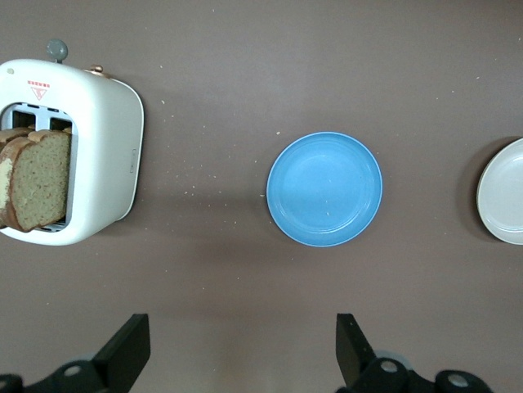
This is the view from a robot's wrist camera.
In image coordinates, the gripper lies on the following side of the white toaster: right.
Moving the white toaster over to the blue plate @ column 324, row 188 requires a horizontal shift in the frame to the right.
